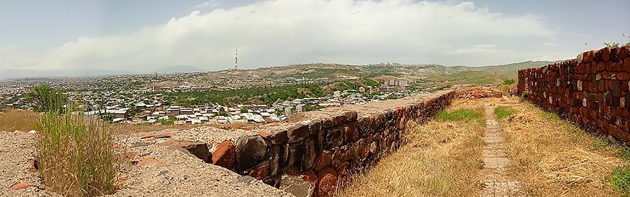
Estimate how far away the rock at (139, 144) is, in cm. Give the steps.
Endpoints: (131, 145), (150, 143)
Physical span ≈ 14.3 cm
Span in the image = sqrt((150 - 131)^2 + (145 - 143)^2) = 19 px
Focal length ≈ 450 px
Distance = focal length * physical span / span in the image = 450 * 14.3 / 19 = 338.7 cm
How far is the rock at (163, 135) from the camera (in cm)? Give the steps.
Endpoints: (155, 135), (173, 134)
Physical span ≈ 15.1 cm
Span in the image = sqrt((173 - 155)^2 + (135 - 134)^2) = 18 px
Distance = focal length * physical span / span in the image = 450 * 15.1 / 18 = 377.5 cm
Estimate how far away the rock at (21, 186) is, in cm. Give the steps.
Endpoints: (10, 188), (29, 184)
Physical span ≈ 10.0 cm
Span in the image = sqrt((29 - 10)^2 + (188 - 184)^2) = 19 px
Distance = focal length * physical span / span in the image = 450 * 10.0 / 19 = 236.8 cm
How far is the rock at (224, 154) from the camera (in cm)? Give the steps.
Endpoints: (227, 139), (227, 169)
Physical span ≈ 21.6 cm
Span in the image = 169 - 139 = 30 px
Distance = focal length * physical span / span in the image = 450 * 21.6 / 30 = 324.0 cm
